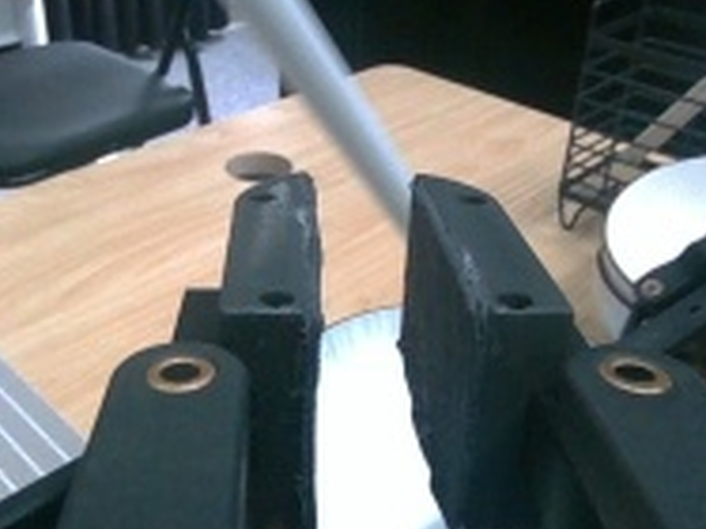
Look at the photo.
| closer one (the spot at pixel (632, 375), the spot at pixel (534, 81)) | the spot at pixel (632, 375) |
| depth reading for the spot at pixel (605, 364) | 2.9 inches |
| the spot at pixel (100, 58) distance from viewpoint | 51.5 inches |
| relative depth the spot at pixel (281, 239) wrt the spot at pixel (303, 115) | -23.4 inches |
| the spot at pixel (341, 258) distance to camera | 19.9 inches |
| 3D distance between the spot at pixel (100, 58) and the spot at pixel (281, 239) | 52.3 inches |
